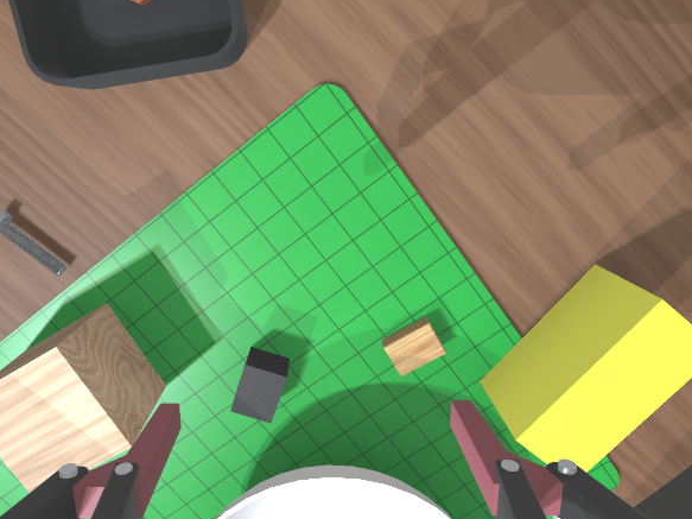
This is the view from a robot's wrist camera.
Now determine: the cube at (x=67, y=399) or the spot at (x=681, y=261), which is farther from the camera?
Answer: The spot at (x=681, y=261).
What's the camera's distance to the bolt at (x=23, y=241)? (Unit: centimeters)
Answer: 28.5 cm.
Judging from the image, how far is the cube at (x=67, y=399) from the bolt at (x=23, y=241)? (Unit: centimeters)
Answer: 9.8 cm.
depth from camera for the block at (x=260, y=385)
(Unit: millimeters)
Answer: 297 mm.
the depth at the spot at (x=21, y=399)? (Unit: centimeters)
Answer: 25.0 cm.
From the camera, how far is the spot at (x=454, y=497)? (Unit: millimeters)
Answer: 351 mm.
